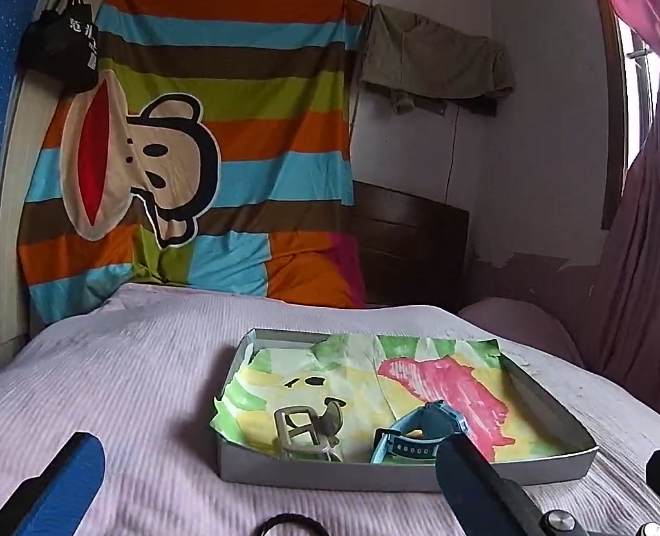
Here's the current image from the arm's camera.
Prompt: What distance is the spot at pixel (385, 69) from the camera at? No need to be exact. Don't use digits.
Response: one hundred seventy-two centimetres

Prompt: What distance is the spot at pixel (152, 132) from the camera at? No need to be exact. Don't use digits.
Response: one hundred forty-two centimetres

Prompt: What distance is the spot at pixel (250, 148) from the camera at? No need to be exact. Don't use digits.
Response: one hundred fifty-eight centimetres

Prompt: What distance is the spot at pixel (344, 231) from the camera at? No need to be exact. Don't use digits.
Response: one hundred sixty-seven centimetres

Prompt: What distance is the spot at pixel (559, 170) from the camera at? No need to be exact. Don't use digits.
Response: one hundred thirty-seven centimetres

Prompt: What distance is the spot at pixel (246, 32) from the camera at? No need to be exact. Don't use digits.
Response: one hundred fifty-seven centimetres

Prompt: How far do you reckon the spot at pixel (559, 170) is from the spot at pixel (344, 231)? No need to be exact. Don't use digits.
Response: ninety-five centimetres

